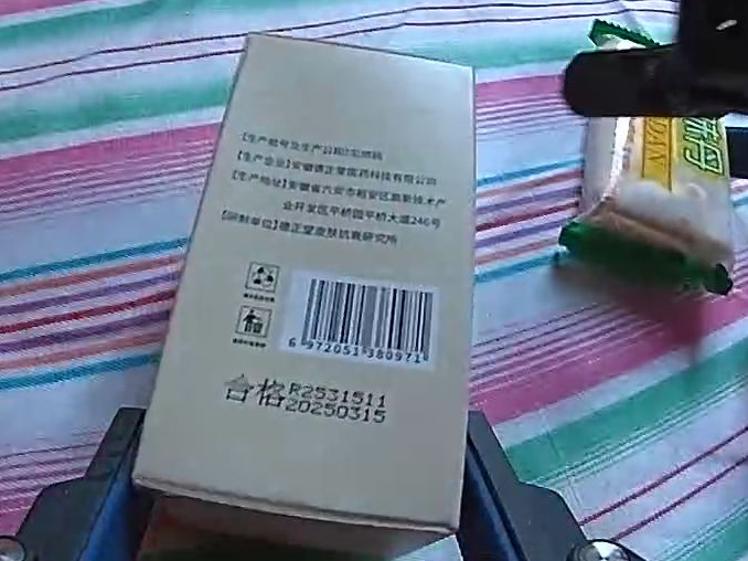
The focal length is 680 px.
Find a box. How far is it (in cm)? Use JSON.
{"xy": [310, 387], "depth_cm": 9.8}
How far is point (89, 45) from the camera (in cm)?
21.8
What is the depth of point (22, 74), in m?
0.208
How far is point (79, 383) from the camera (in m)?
0.155
